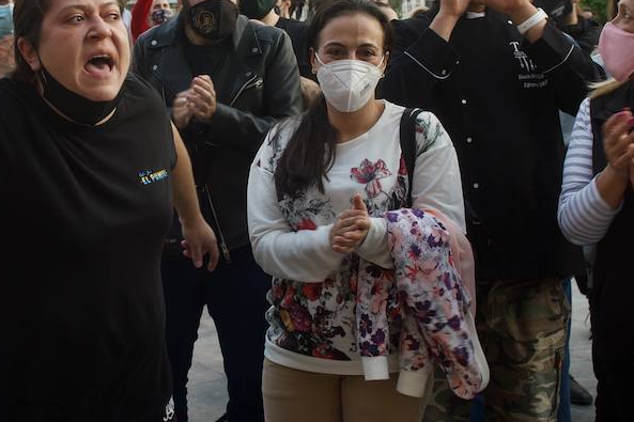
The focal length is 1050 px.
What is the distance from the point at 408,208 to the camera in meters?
2.95

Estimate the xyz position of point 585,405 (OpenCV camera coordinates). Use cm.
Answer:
(131, 96, 533)

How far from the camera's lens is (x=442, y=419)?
328 cm

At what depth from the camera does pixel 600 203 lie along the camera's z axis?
9.53 ft

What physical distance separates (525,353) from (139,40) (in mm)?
1880

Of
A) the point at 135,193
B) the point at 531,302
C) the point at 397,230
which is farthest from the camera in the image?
the point at 531,302

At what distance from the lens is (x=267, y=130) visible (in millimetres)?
3630

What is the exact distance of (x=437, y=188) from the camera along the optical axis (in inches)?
117

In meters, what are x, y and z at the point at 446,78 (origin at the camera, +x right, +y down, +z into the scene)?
(0.42, -0.43, 3.44)

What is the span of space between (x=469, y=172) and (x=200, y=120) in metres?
0.90

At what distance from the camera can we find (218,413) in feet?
17.0

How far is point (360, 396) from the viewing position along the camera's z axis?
292 centimetres

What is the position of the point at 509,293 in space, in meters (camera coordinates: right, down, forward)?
(0.60, 0.26, 3.38)

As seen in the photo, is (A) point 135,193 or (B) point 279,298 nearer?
(A) point 135,193

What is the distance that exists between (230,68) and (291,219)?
1.02 meters

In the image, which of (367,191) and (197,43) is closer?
(367,191)

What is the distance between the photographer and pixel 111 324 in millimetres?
2290

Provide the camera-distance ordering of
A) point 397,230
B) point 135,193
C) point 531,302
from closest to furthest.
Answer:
1. point 135,193
2. point 397,230
3. point 531,302

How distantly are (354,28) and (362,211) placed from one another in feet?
2.04

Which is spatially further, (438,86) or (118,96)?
(438,86)

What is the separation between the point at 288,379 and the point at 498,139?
1061mm

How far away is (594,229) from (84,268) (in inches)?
57.6

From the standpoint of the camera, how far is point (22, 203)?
2152 mm
